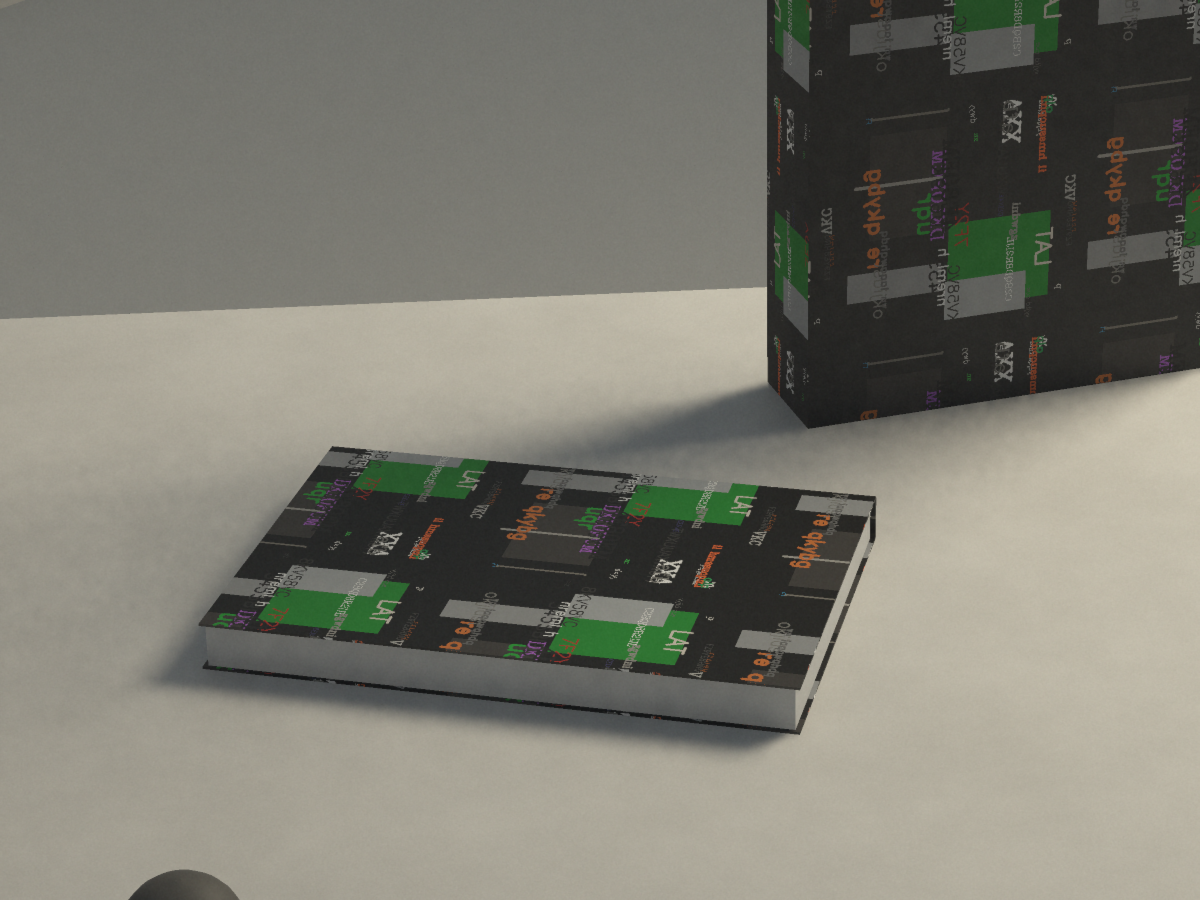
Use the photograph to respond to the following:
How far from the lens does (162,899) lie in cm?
103.0

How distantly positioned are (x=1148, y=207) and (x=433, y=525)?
0.363 meters

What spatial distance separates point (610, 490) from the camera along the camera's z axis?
1332 mm

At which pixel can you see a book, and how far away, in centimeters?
(550, 588), 125.7 centimeters

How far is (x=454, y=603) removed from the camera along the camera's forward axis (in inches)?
49.11

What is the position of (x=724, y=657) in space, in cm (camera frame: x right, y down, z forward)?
(4.7, 7.8, 120.4)

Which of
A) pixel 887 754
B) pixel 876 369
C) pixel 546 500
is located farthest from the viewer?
pixel 876 369

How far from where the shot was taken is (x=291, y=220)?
4.192m

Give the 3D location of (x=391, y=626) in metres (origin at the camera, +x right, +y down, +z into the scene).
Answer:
(-0.080, 0.068, 1.232)

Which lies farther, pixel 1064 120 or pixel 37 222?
pixel 37 222

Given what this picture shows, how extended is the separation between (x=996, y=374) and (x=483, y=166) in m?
2.950

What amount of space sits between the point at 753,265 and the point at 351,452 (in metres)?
2.674

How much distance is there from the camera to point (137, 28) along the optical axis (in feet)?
16.148

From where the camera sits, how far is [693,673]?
1194 mm

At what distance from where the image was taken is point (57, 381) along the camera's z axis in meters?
1.492

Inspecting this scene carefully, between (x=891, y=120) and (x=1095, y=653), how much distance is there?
265mm

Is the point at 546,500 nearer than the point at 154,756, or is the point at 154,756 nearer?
the point at 154,756

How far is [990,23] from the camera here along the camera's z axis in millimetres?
1369
